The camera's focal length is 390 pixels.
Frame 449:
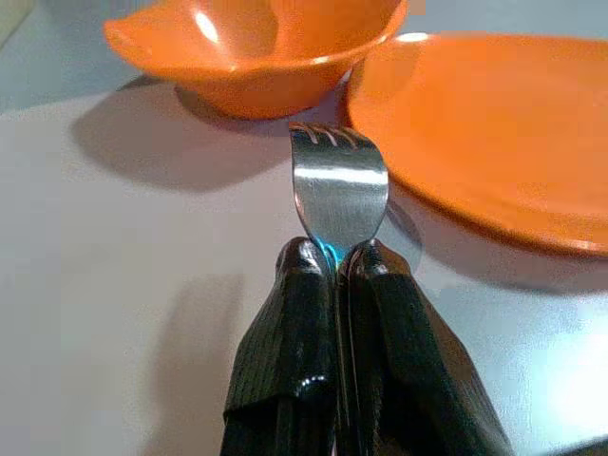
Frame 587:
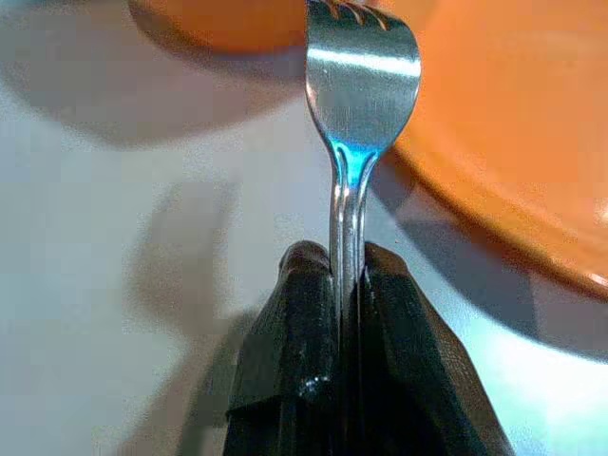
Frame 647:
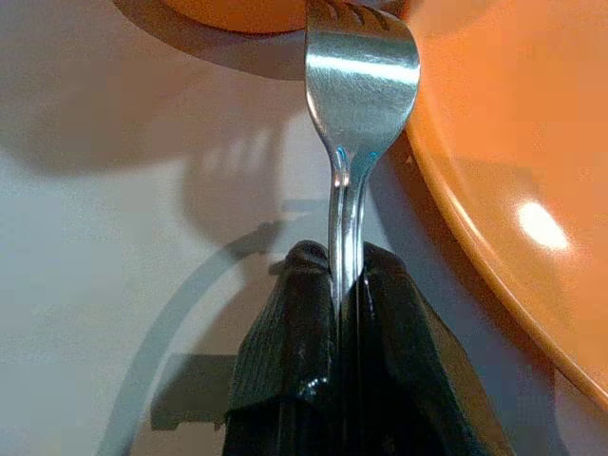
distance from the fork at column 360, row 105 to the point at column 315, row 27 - 24 mm.
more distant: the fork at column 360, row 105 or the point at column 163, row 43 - The point at column 163, row 43.
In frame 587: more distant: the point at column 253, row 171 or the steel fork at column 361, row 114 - The point at column 253, row 171.
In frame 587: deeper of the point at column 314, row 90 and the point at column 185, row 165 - The point at column 185, row 165.
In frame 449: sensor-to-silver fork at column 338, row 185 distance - 112 mm.
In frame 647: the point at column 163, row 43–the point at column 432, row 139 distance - 104 mm.
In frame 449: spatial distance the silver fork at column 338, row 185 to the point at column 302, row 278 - 44 mm.
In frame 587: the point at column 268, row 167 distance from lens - 148 mm.
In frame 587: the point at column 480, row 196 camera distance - 131 mm.
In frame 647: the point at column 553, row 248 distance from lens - 105 mm.
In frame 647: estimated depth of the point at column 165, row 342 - 98 mm.
